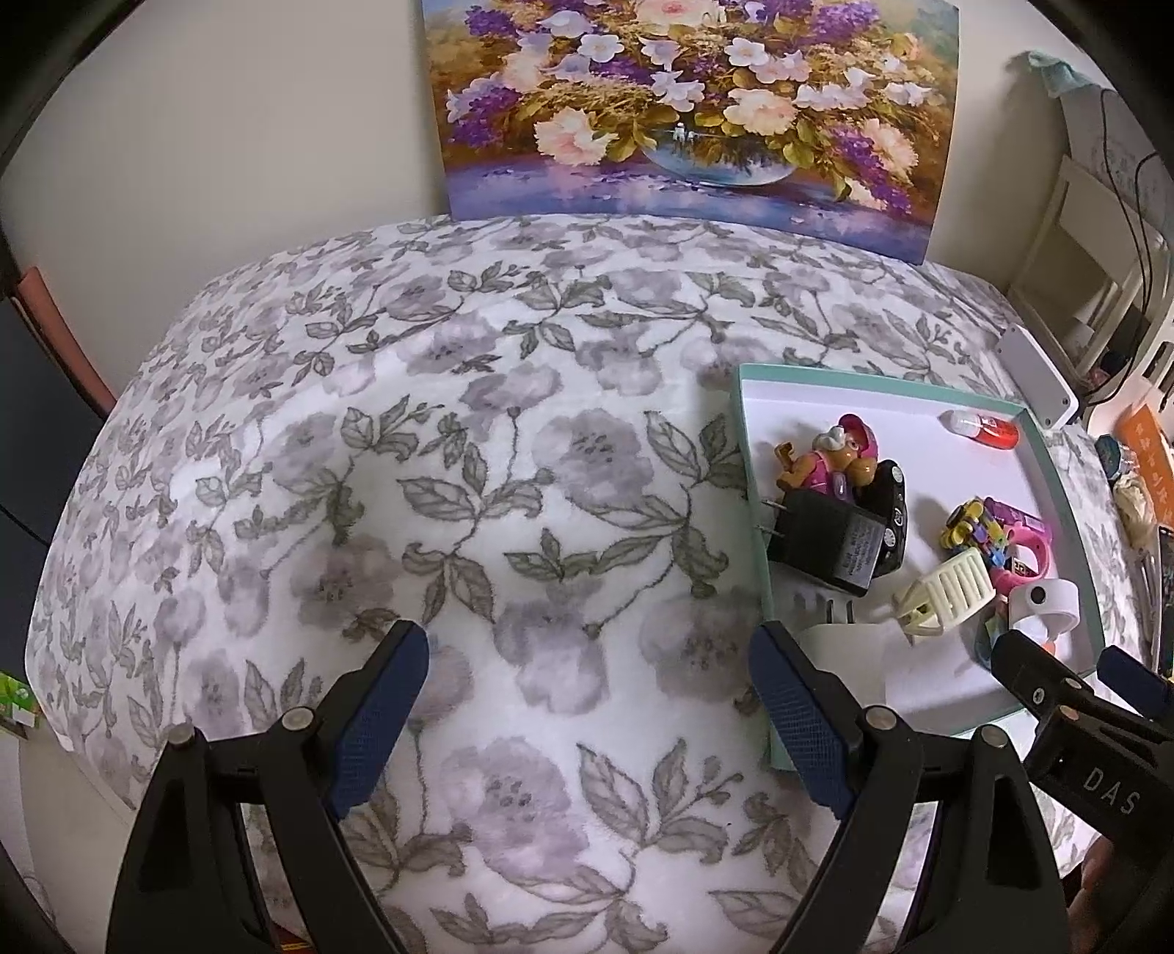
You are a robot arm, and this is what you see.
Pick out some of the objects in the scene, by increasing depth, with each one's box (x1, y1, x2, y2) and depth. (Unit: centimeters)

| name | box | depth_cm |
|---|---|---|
| cream plastic hair clip | [895, 547, 996, 636] | 16.0 |
| white power adapter | [796, 623, 887, 708] | 17.2 |
| white tray with green rim | [732, 365, 1105, 735] | 18.0 |
| black power adapter | [767, 488, 886, 597] | 18.8 |
| small doll toy | [776, 415, 878, 503] | 21.9 |

